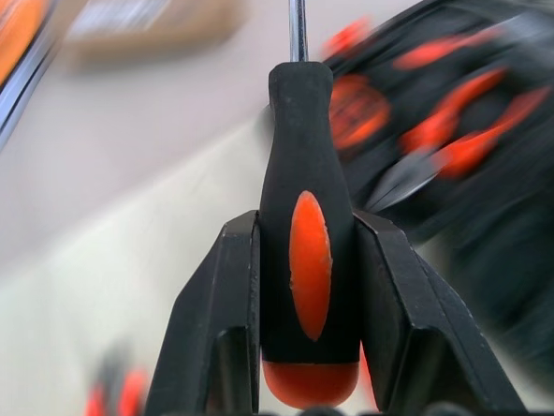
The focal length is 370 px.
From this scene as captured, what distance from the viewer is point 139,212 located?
218 mm

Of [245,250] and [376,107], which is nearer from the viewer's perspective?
[245,250]

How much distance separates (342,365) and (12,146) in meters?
0.274

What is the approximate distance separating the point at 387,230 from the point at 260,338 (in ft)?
0.114

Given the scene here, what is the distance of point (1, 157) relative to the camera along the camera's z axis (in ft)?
0.814

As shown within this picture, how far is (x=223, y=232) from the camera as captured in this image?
0.255ft

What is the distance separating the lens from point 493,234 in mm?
194

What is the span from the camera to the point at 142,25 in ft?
0.849

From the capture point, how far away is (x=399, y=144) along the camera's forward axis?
0.228 meters

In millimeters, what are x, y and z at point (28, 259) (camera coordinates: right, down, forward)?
(-141, 29, 207)

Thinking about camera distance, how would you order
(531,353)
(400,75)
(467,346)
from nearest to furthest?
(467,346) < (531,353) < (400,75)

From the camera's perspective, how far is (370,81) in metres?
0.258

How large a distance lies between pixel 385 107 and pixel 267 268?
200mm

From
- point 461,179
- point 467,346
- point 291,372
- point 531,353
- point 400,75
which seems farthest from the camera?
point 400,75

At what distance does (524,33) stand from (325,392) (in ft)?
0.974

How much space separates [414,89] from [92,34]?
0.232m

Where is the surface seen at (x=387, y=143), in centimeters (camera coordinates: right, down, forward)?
(6.9, -4.0, 23.0)

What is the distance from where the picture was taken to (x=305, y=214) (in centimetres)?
7.8

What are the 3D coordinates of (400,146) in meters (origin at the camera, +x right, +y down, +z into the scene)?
(0.075, -0.038, 0.227)

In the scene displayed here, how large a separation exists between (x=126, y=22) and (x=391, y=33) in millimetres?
194

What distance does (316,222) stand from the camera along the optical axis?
78mm

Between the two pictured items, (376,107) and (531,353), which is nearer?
(531,353)
